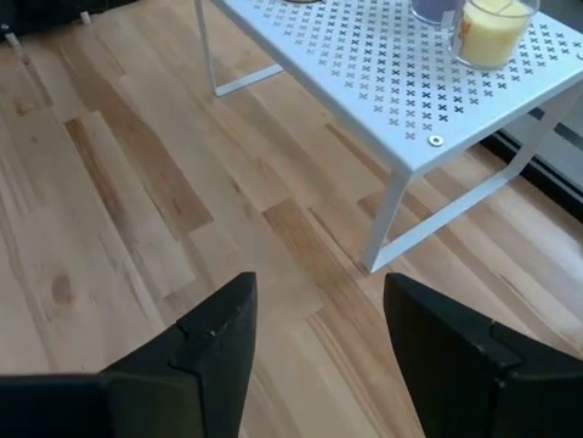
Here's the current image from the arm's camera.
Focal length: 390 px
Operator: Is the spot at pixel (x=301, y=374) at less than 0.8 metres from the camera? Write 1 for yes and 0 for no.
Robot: 1
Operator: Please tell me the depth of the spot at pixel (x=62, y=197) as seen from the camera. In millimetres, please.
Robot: 416 millimetres.
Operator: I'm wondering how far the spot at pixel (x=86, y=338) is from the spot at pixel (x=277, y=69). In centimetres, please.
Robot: 40.7 centimetres.
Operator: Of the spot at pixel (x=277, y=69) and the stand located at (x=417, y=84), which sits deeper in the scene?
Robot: The spot at pixel (x=277, y=69).
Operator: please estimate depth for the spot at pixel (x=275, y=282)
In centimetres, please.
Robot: 37.0 centimetres.
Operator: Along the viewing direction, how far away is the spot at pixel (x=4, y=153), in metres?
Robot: 0.449 metres.
